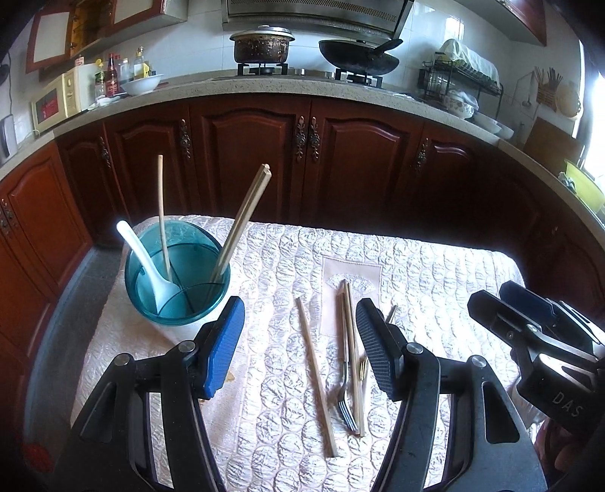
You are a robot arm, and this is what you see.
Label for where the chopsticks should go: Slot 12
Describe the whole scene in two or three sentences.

A kitchen is seen through a wide-angle lens, with a table in front that holds a container of utensils and some loose chopsticks and cutlery. Black gripper jaws with blue pads reach in from the bottom, and another gripper is at the right. Behind the table, a curved-looking counter holds a pot and a pan on a stove, with cabinets below.

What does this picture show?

It shows robotic or hand-held grippers at a kitchen table set with chopsticks, cutlery and a container of utensils.

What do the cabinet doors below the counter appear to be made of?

Dark reddish-brown wood

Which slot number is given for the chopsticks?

Slot 12

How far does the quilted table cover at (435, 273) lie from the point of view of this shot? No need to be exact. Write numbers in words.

three hundred seventy-three millimetres

